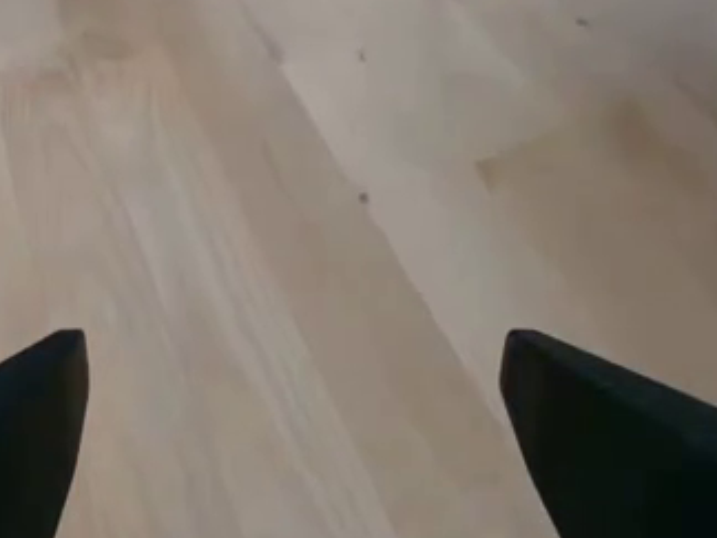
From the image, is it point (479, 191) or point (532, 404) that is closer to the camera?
point (532, 404)

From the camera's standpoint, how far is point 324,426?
0.25 meters

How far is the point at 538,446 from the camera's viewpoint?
10.3 cm

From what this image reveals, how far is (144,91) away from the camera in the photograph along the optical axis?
0.34m

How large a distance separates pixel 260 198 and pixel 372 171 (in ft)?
0.16

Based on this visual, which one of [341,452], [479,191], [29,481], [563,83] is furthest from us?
[563,83]

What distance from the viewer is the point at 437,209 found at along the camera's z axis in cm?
29.8

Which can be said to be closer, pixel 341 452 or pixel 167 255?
pixel 341 452

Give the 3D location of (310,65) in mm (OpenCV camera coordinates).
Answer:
(-24, -99, 346)

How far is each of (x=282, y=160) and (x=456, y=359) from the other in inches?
4.56

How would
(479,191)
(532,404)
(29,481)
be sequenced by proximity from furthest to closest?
(479,191)
(532,404)
(29,481)

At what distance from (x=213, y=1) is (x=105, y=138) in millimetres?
105

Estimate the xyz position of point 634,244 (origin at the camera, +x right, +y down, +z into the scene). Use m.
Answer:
(0.099, -0.010, 0.286)

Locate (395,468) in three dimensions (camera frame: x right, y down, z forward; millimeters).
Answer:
(11, 66, 246)

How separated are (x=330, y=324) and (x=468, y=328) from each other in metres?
0.05

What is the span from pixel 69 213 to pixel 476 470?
199mm

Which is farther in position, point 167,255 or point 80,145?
point 80,145

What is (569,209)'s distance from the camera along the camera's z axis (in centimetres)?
29.6

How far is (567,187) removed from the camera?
0.30 meters

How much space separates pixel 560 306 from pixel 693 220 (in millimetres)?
62

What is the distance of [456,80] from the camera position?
0.34m

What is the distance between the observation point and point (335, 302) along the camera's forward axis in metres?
0.28

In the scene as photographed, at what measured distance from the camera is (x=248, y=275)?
0.937ft
